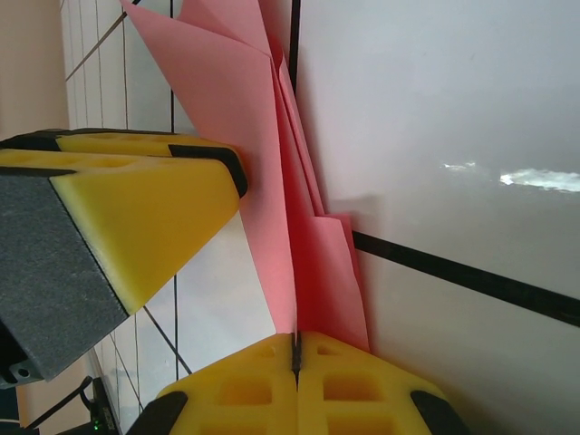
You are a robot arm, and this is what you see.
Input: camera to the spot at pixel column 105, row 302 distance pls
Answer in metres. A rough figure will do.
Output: 0.08 m
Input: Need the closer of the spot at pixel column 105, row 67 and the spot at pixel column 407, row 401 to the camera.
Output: The spot at pixel column 407, row 401
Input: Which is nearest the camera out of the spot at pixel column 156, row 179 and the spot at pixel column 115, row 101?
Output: The spot at pixel column 156, row 179
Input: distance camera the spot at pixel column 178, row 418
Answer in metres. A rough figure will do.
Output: 0.06 m
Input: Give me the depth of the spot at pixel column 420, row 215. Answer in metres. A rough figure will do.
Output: 0.07 m
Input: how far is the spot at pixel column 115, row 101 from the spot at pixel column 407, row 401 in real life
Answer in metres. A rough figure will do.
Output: 0.30 m
